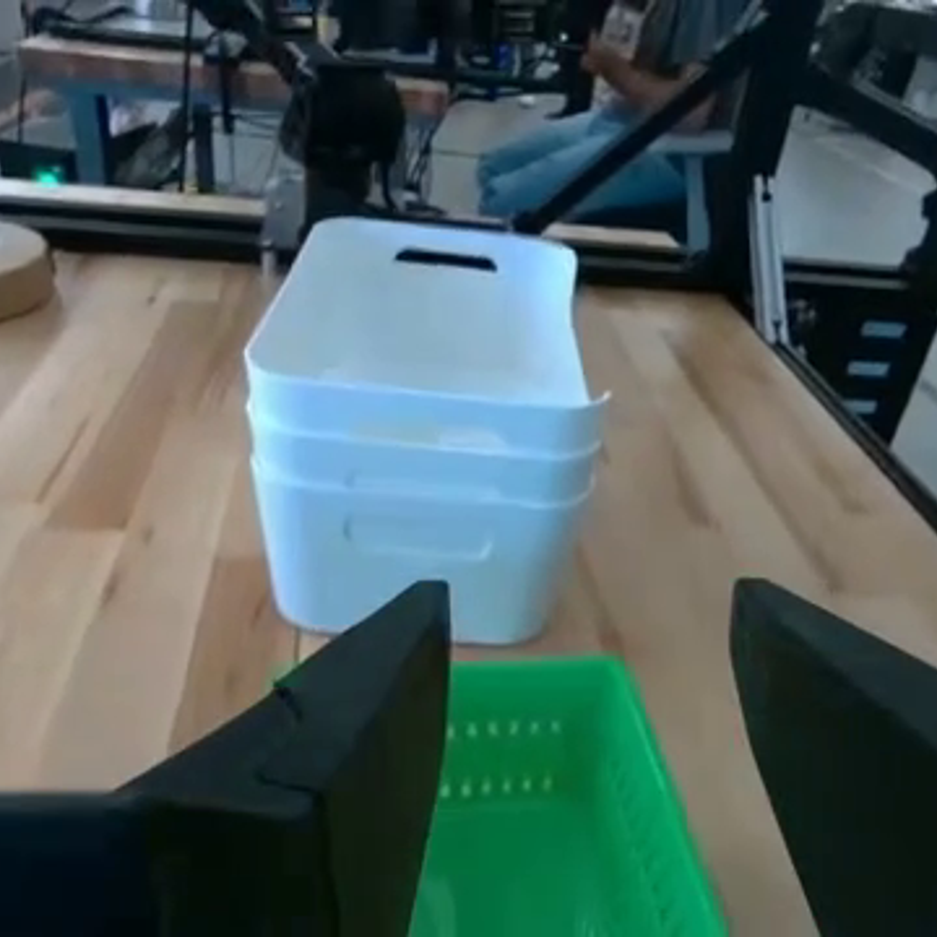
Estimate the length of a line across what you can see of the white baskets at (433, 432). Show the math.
Real size ≈ 12.9 cm
Endpoints: (247, 417), (600, 446)
Size in pixels = sqrt((600 - 247)^2 + (446 - 417)^2) = 354 px
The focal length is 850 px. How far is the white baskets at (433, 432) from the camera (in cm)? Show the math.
Distance = focal length * real size / size in pixels = 850 * 12.9 / 354 = 31.0 cm
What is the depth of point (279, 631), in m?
0.361
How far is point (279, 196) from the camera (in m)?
0.706
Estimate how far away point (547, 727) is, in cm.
28.0
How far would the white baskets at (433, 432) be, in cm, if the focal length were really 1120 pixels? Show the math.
Distance = focal length * real size / size in pixels = 1120 * 12.9 / 354 = 40.8 cm
